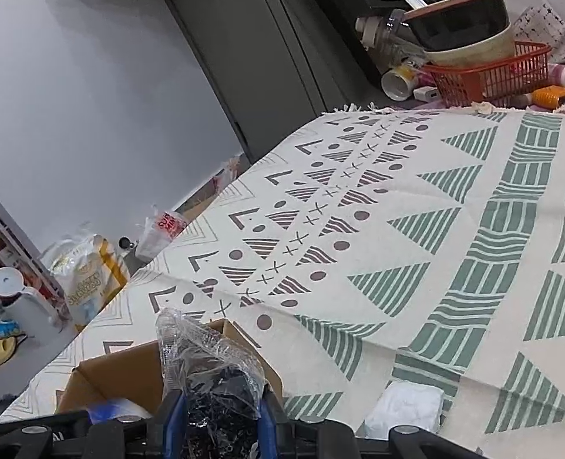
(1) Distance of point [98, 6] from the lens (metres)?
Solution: 1.307 metres
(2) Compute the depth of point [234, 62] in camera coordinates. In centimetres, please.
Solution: 155.4 centimetres
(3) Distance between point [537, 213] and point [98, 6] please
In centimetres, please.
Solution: 148.7 centimetres
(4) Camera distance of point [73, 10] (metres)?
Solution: 1.245 metres
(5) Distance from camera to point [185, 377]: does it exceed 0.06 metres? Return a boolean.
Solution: true
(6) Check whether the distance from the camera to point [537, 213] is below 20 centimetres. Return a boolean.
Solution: false
